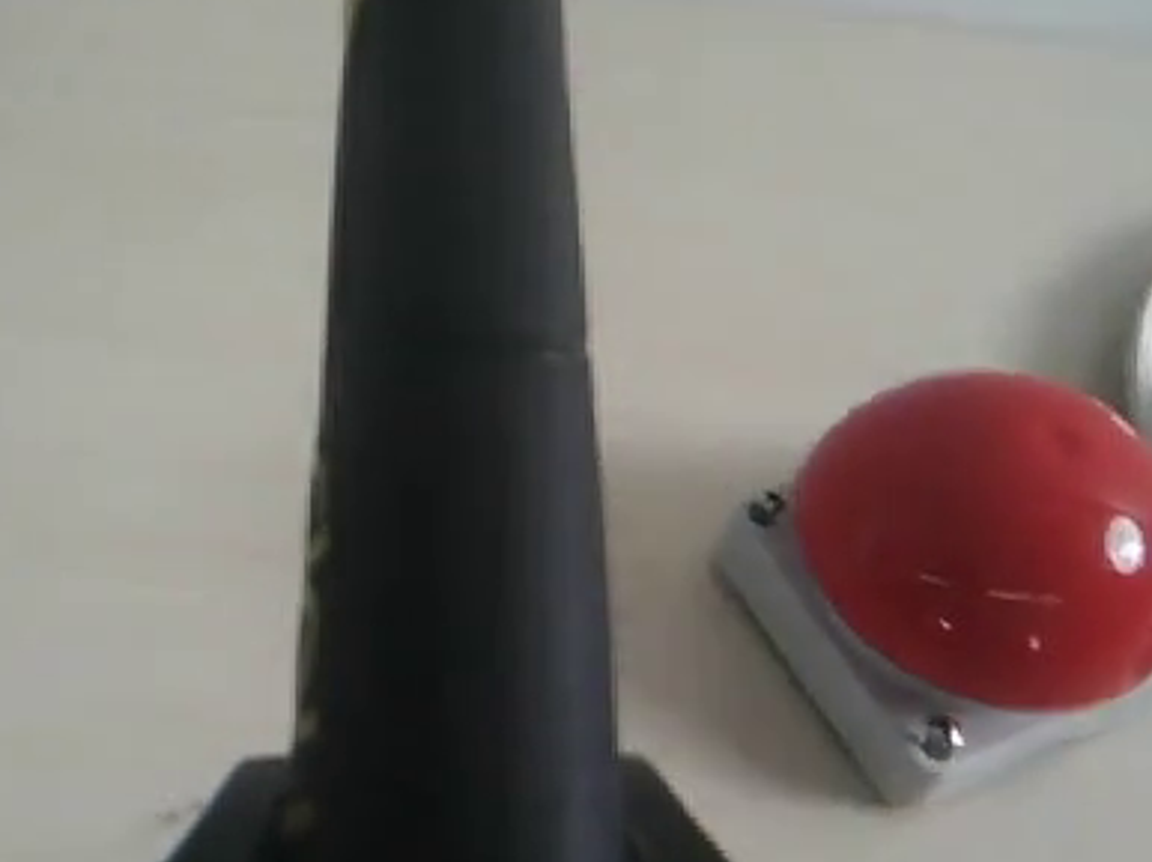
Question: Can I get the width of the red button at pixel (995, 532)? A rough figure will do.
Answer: 9 centimeters

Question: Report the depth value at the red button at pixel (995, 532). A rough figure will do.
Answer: 32 centimeters

